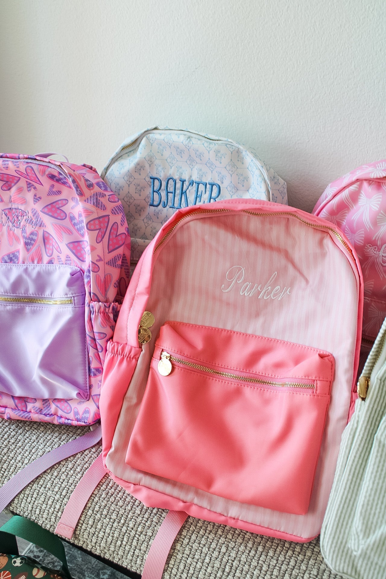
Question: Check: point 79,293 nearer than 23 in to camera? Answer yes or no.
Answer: No.

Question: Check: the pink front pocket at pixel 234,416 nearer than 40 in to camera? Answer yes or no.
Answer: Yes.

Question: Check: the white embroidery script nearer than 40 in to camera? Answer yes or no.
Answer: Yes.

